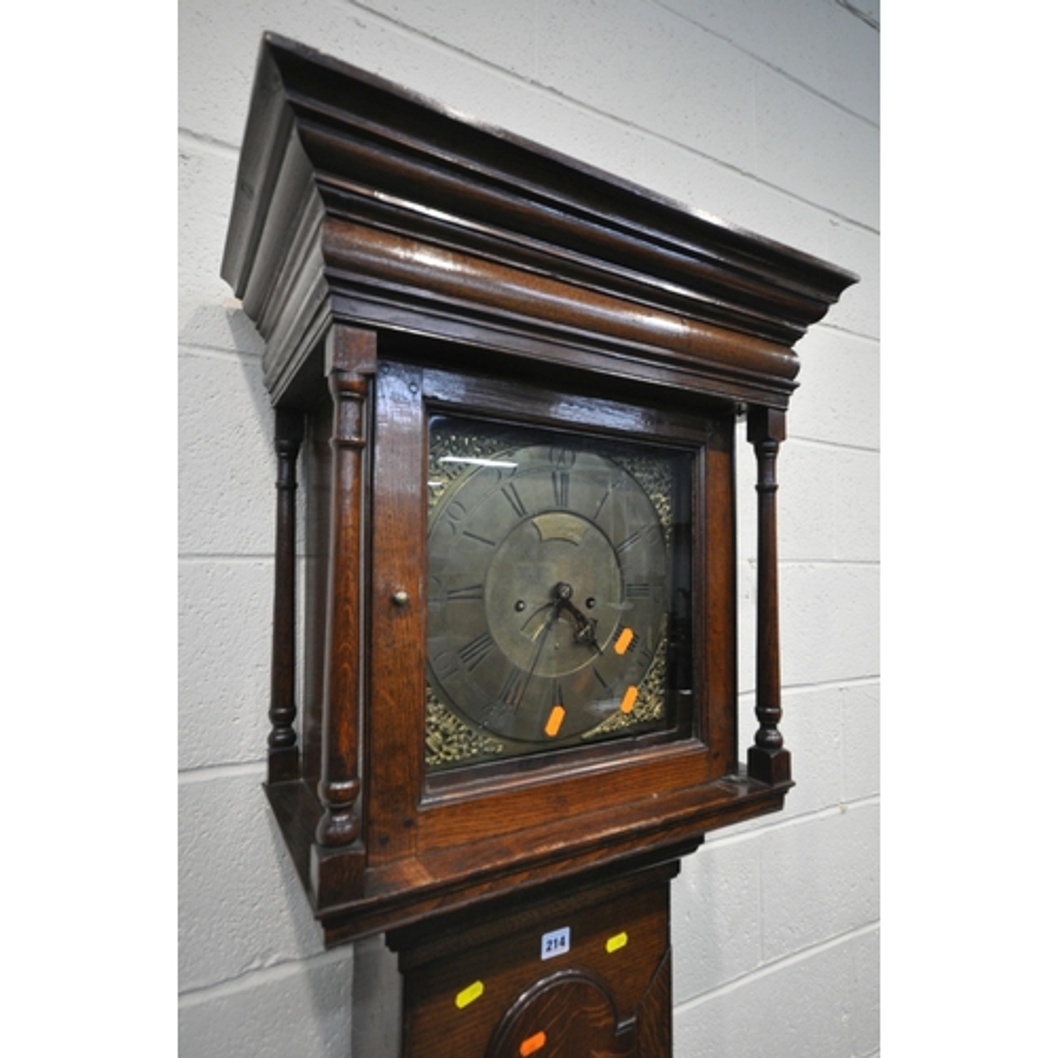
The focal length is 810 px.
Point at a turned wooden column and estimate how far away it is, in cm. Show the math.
Location: (345, 621)
Edges: (337, 891), (350, 329)
Size in pixels = √((350 − 337)² + (891 − 329)²) = 562 px
Actual size ≈ 39.0 cm
Depth = focal length × actual size ÷ size in pixels = 810 × 39.0 ÷ 562 = 56.2 cm
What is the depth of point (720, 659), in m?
0.779
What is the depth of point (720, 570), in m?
0.784
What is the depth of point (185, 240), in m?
0.773
